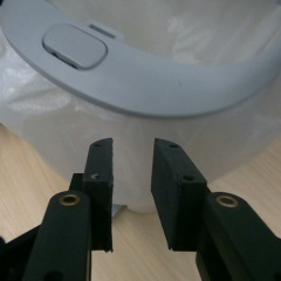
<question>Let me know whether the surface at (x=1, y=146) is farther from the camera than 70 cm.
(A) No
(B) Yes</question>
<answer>A</answer>
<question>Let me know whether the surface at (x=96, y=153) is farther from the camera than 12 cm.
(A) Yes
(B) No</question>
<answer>B</answer>
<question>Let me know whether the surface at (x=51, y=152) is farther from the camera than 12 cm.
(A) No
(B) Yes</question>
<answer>B</answer>
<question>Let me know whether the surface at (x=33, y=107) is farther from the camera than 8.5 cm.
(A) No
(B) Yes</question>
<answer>B</answer>
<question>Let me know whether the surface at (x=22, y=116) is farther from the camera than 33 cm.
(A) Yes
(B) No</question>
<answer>B</answer>
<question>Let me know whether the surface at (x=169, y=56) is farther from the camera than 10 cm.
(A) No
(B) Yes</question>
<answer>B</answer>
